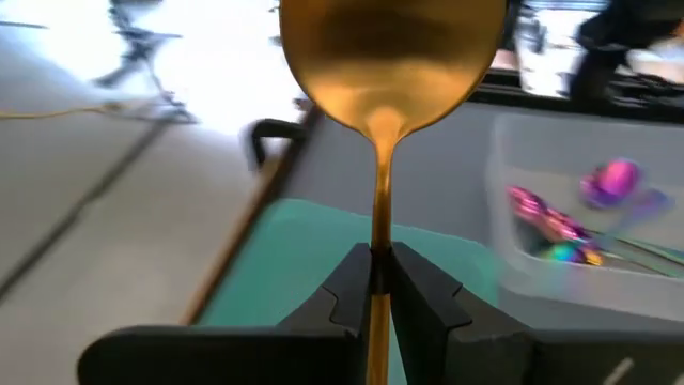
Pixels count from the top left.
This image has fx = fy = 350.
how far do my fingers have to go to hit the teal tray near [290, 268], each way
left by 6.1 cm, down by 11.6 cm, forward by 17.8 cm
